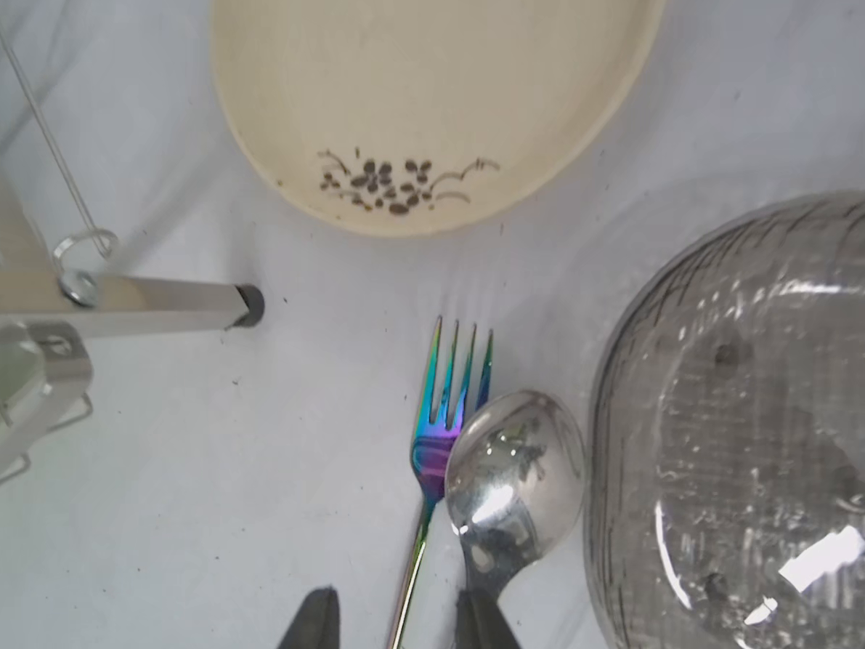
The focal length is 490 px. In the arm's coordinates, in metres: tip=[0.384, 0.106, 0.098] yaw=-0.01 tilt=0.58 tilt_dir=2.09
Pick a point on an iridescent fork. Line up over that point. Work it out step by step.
Iridescent fork: pixel (439, 418)
Going straight down, the gripper lands at: (466, 516)
Error right in the image ≈ -0.014 m
Error up in the image ≈ 0.025 m
Image right, in the arm's axes = (cos(yaw), sin(yaw)) = (cos(-0.01), sin(-0.01)) = (1.000, -0.010)
Image up, in the arm's axes = (-sin(yaw), cos(yaw)) = (0.010, 1.000)
Move = error right × image right + error up × image up = -0.014 × (1.000, -0.010) + 0.025 × (0.010, 1.000) = (-0.014, 0.025) m
Target = tip + move = (0.384, 0.106) + (-0.014, 0.025) = (0.370, 0.131) m
Distance to move = √((-0.014)² + 0.025²) = 0.029 m
Lined up before moving (within 0.02 m)? 0.029 ≥ 0.02, so no
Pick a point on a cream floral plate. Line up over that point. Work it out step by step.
Cream floral plate: pixel (434, 36)
Going straight down, the gripper lands at: (466, 516)
Error right in the image ≈ -0.017 m
Error up in the image ≈ 0.154 m
Image right, in the arm's axes = (cos(yaw), sin(yaw)) = (cos(-0.01), sin(-0.01)) = (1.000, -0.010)
Image up, in the arm's axes = (-sin(yaw), cos(yaw)) = (0.010, 1.000)
Move = error right × image right + error up × image up = -0.017 × (1.000, -0.010) + 0.154 × (0.010, 1.000) = (-0.015, 0.154) m
Target = tip + move = (0.384, 0.106) + (-0.015, 0.154) = (0.369, 0.260) m
Distance to move = √((-0.015)² + 0.154²) = 0.155 m
Lined up before moving (within 0.02 m)? 0.155 ≥ 0.02, so no
